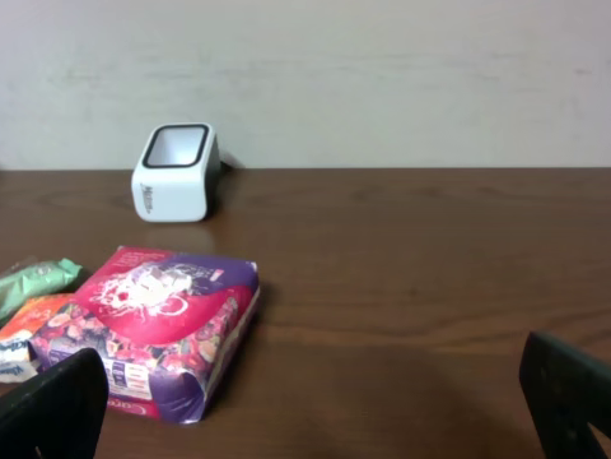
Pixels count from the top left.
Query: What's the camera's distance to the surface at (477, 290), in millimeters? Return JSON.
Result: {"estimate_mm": 358}
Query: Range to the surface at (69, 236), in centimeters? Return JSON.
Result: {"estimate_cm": 47.8}
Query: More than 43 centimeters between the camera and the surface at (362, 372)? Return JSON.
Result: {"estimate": false}
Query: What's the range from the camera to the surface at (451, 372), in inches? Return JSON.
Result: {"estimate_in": 11.3}
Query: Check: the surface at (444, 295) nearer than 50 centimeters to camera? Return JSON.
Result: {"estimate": true}
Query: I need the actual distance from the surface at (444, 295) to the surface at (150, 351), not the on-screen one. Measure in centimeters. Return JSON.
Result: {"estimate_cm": 23.9}
